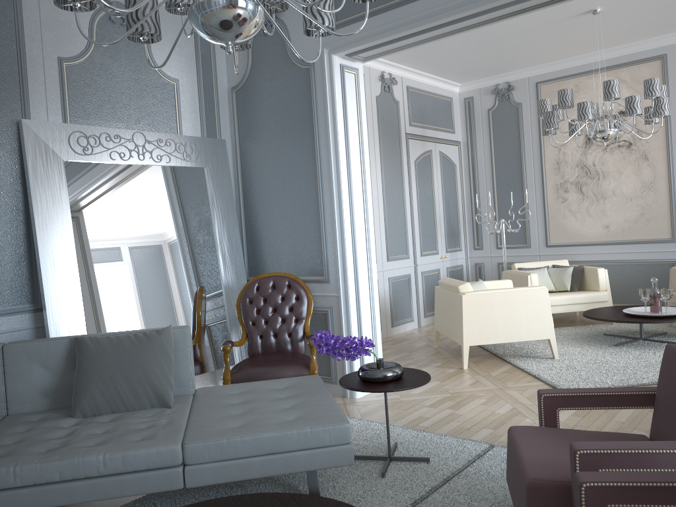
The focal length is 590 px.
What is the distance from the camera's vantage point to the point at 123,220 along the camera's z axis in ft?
11.6

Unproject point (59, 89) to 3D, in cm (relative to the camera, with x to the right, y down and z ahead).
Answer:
(-160, -89, 337)

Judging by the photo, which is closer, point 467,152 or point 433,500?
point 433,500

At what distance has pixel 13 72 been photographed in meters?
3.18

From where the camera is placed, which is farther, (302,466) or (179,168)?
(179,168)

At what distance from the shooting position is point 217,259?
4023 millimetres

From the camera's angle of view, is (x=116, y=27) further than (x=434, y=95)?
No

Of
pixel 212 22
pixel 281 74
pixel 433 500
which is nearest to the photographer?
pixel 212 22

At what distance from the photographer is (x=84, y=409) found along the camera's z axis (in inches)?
95.0

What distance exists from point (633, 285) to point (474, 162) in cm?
223

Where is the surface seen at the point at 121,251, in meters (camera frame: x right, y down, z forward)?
(-1.29, 0.05, 3.49)

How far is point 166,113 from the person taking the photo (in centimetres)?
392

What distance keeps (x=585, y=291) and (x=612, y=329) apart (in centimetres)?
49

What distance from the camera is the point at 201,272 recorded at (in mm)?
3907

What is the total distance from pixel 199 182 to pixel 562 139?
13.8 feet

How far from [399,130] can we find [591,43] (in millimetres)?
2029

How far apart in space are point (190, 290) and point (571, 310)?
142 inches

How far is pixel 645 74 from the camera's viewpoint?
5823mm

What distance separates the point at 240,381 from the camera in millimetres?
3347

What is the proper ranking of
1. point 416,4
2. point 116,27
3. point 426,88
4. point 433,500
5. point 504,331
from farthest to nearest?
point 426,88
point 504,331
point 116,27
point 416,4
point 433,500

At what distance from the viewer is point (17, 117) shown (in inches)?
125

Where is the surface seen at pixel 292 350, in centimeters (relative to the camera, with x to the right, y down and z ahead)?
(-29, 68, 372)

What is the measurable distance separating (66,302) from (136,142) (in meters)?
1.09
